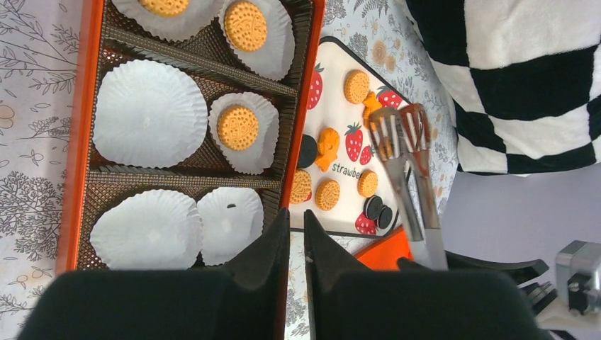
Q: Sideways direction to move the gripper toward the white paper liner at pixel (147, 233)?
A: Left.
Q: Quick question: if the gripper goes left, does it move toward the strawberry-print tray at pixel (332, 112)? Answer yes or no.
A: No.
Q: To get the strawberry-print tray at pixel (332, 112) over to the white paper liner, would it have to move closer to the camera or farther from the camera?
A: Closer.
